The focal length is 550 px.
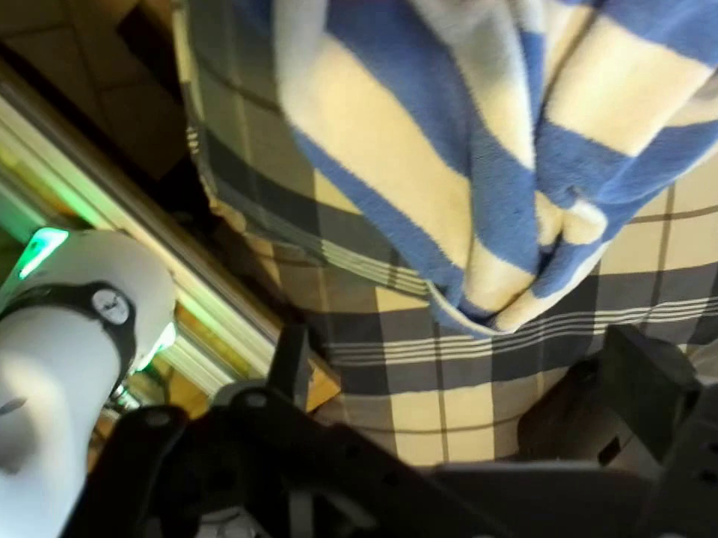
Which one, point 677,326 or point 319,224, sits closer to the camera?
point 319,224

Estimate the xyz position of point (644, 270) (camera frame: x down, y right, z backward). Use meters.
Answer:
(0.003, 0.388, -0.752)

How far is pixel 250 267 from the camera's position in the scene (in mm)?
729

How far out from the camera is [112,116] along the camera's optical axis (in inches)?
53.73

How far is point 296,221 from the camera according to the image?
0.56 meters

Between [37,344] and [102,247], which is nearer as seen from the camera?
[37,344]

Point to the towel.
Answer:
(396,127)

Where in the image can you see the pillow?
(254,150)

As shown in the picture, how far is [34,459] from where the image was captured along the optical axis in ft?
1.33

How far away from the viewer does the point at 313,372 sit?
0.75m

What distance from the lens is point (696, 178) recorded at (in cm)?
69.7

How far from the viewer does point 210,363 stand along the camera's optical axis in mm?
654

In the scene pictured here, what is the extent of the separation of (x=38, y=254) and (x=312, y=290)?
0.32 meters

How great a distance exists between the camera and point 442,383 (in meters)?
0.82

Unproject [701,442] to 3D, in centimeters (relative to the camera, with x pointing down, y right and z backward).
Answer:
(2.9, 5.7, -9.2)

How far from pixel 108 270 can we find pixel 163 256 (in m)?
0.07

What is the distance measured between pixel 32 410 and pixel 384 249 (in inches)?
12.96

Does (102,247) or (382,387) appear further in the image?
(382,387)

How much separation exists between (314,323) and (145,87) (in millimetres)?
895
